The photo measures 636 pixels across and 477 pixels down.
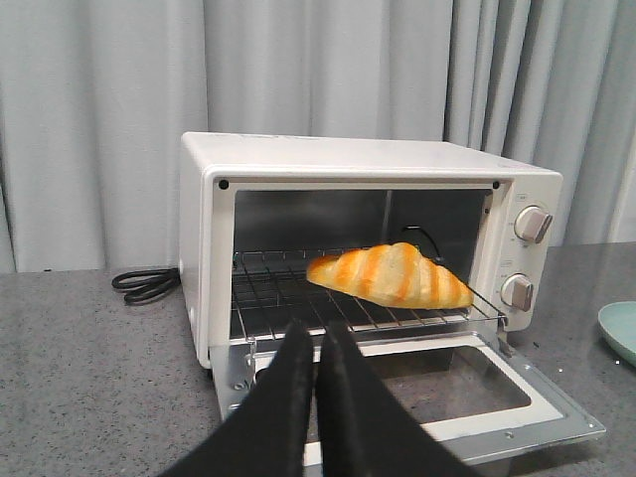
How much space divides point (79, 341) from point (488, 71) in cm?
69.9

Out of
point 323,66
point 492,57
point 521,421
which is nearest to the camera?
point 521,421

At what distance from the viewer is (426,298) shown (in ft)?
1.450

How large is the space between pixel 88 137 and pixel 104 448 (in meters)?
0.400

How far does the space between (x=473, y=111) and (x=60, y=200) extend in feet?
2.065

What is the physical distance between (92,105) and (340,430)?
648 millimetres

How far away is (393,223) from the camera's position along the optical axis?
0.672 m

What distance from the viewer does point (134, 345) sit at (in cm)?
49.8

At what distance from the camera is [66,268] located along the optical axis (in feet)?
2.143

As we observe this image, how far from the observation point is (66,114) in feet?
1.967

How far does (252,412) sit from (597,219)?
3.488 ft

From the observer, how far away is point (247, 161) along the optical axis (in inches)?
15.81

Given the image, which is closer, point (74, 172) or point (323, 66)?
point (74, 172)

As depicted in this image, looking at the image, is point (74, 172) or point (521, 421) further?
point (74, 172)

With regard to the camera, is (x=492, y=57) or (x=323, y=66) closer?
(x=323, y=66)

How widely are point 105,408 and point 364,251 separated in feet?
0.850

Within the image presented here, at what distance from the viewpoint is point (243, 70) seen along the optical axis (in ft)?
2.220

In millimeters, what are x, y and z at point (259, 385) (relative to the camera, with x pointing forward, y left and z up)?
(83, 10, -28)

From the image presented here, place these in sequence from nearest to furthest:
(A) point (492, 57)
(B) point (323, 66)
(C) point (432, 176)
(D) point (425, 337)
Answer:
(C) point (432, 176) < (D) point (425, 337) < (B) point (323, 66) < (A) point (492, 57)

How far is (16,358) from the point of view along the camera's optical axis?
462mm

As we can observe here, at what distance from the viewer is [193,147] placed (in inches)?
18.22

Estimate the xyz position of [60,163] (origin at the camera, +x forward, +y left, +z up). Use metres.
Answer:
(0.614, 0.321, 0.069)

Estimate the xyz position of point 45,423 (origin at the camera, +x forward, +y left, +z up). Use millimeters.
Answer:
(386, 213, -160)
